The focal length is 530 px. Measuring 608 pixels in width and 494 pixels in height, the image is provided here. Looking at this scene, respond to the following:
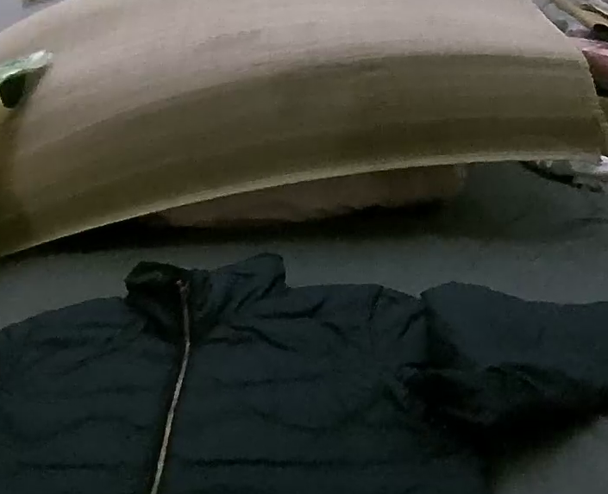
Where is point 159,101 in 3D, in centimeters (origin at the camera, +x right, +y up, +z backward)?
(-20.1, 21.5, -71.8)

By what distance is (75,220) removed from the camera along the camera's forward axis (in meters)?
0.772

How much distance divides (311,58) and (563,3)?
1341 millimetres

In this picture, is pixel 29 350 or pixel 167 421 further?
pixel 29 350

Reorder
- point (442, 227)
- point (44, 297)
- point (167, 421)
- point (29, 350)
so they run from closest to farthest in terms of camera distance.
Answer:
point (167, 421)
point (29, 350)
point (44, 297)
point (442, 227)

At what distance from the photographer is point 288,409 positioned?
1.287 feet

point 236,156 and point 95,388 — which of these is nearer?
point 95,388

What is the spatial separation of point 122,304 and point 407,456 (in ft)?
1.167

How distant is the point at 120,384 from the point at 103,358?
1.97 inches

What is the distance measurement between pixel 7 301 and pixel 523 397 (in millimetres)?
644

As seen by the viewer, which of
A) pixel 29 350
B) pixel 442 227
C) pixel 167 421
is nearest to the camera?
pixel 167 421

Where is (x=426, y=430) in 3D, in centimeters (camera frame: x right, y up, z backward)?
(8.9, -13.0, -35.8)

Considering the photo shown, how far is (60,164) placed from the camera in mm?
743

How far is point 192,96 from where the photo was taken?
713mm

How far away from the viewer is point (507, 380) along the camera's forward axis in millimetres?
348

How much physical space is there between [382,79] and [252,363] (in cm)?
43.8

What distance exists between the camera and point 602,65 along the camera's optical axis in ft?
4.210

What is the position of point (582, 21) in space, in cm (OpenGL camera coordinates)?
(80.4, 73.5, -134.5)

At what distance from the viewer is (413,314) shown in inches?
19.23

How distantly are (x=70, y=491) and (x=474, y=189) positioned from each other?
0.855m

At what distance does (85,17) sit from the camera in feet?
2.747

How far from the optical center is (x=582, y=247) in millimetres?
727
